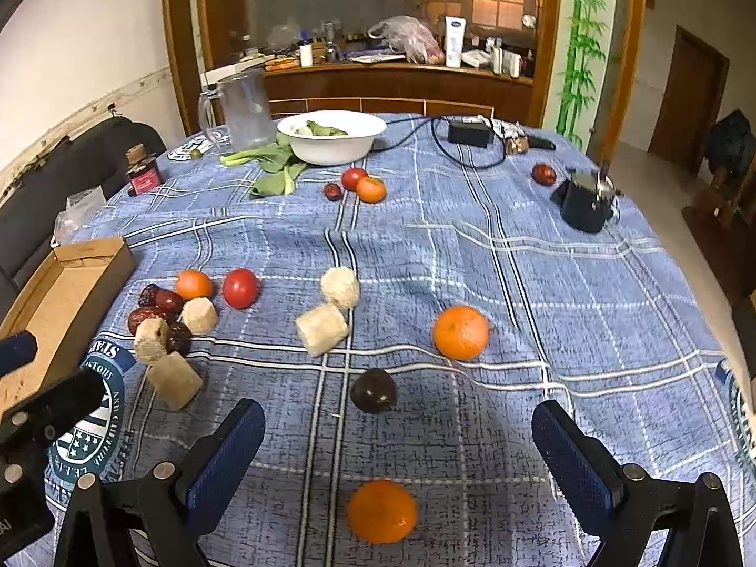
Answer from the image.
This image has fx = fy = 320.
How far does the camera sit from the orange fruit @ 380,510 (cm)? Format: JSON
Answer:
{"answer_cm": 12.9}
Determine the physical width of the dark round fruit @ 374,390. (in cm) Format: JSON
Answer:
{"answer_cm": 2.7}
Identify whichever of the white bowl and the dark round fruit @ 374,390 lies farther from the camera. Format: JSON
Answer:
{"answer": "white bowl"}
